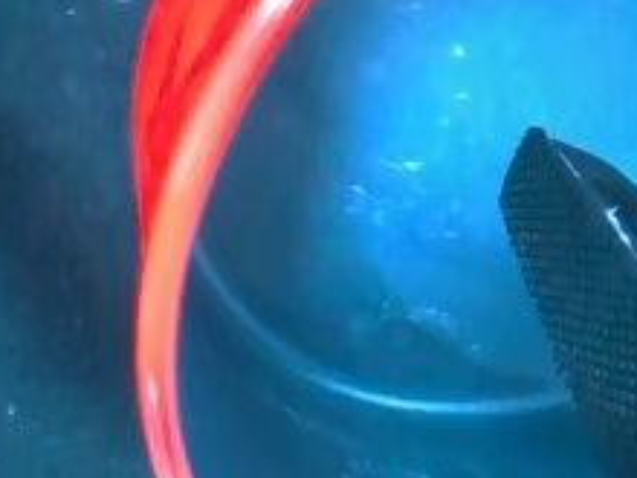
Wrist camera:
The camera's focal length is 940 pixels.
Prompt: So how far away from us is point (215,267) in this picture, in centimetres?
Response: 17.1 cm.

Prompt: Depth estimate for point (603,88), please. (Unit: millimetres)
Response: 174 mm.

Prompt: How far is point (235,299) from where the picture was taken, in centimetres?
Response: 17.6 cm.

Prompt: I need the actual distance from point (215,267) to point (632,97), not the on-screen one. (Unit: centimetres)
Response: 7.7 cm.

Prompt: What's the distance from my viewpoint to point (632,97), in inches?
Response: 6.9 in.

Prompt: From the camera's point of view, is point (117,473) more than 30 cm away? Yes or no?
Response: No.

